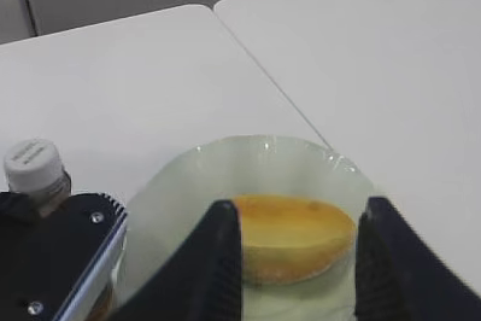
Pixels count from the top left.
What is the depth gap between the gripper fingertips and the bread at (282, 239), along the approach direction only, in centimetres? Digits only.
26.9
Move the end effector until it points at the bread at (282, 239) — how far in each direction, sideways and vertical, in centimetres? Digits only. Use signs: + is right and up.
[-0.7, -22.0]
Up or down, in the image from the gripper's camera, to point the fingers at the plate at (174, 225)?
down
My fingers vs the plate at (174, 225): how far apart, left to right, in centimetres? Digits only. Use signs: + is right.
-10.0
